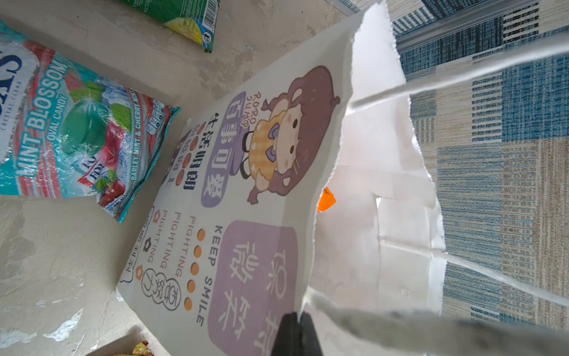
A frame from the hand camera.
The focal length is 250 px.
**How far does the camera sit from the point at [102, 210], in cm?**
approximately 26.7 centimeters

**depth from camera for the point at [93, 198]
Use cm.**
approximately 26.3 centimeters

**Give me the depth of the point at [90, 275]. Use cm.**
approximately 26.0 centimeters

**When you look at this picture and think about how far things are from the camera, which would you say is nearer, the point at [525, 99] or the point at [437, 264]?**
the point at [437, 264]

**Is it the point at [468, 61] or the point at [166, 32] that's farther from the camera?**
the point at [468, 61]

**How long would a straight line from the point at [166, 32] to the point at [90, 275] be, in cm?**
approximately 27.1 centimeters

